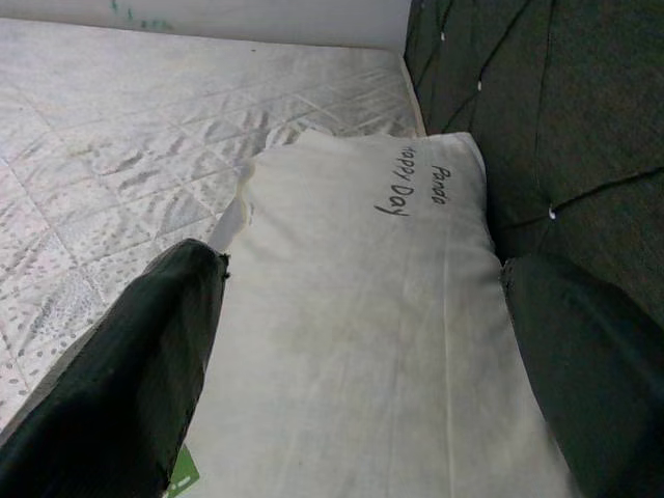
Prompt: The spot at pixel (117, 172) further away than the spot at pixel (591, 141)?
Response: yes

Prompt: Determine whether the spot at pixel (143, 328) is positioned farther from the camera than the spot at pixel (435, 219).
Response: no

Prompt: Give me the depth of the spot at pixel (204, 156).
Response: 757 millimetres from the camera.

Prompt: Would you say the spot at pixel (253, 94) or the spot at pixel (432, 317) is farther from the camera?
Response: I think the spot at pixel (253, 94).

